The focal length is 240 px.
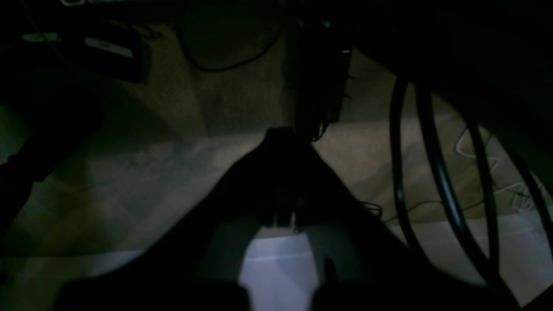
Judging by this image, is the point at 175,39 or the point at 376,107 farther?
the point at 376,107

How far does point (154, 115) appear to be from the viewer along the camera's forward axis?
712 millimetres

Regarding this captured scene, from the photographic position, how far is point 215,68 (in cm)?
64.1

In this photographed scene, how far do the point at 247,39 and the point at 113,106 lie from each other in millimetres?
439

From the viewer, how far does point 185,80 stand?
0.652 metres

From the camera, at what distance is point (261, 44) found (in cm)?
61.2

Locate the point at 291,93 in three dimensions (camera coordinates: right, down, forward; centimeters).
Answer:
(3.2, -19.2, 70.0)

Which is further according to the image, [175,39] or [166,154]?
[166,154]

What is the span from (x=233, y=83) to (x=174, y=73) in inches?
6.34

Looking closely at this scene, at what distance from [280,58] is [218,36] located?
167 mm

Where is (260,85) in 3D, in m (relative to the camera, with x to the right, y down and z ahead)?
(-0.059, -0.211, 0.680)

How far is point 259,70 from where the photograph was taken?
0.653 metres

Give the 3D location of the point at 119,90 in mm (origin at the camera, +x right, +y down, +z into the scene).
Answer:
(-457, -189, 657)

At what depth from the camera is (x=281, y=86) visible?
0.686 meters

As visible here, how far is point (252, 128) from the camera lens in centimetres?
76.7

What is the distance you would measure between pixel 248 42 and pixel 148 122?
0.395 metres

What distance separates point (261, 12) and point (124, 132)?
55.3cm

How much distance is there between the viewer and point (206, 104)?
70.3 centimetres

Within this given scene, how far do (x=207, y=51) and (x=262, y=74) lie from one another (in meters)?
0.155

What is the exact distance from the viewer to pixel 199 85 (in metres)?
0.666
